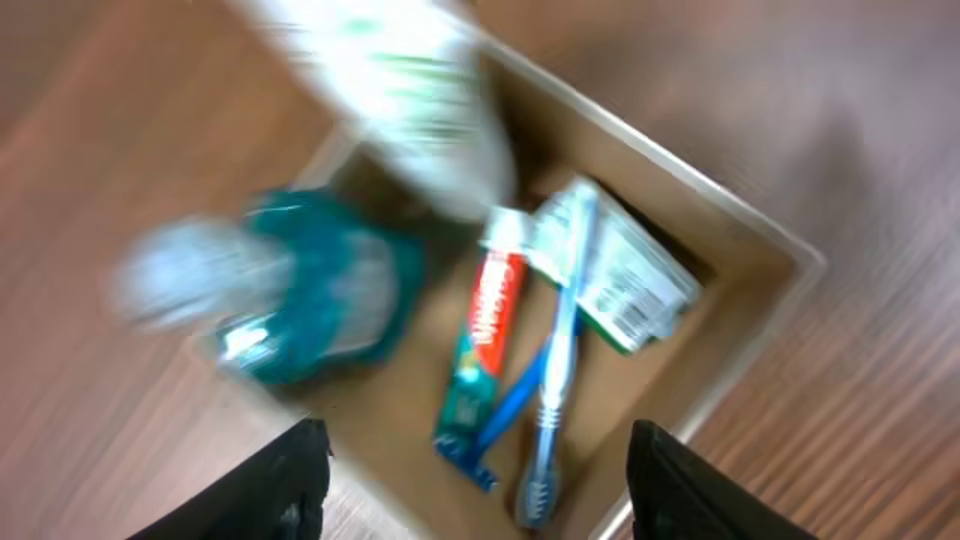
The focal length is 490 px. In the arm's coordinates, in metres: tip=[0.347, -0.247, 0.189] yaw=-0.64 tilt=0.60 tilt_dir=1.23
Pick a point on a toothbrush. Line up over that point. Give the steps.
Toothbrush: at (558, 345)
Where the gripper would land: (542, 370)
Error right in the image ≈ 0.008 m
Error up in the image ≈ 0.014 m
Image right, in the arm's axes = (cos(yaw), sin(yaw)) = (cos(-0.64), sin(-0.64)) = (0.802, -0.597)
Image up, in the arm's axes = (-sin(yaw), cos(yaw)) = (0.597, 0.802)
Move = error right × image right + error up × image up = 0.008 × (0.802, -0.597) + 0.014 × (0.597, 0.802) = (0.015, 0.006) m
New position = tip + move = (0.347, -0.247) + (0.015, 0.006) = (0.362, -0.241) m
Distance to move = √(0.015² + 0.006²) = 0.016 m
Lined up already (within 0.02 m)? 0.016 < 0.02, so yes
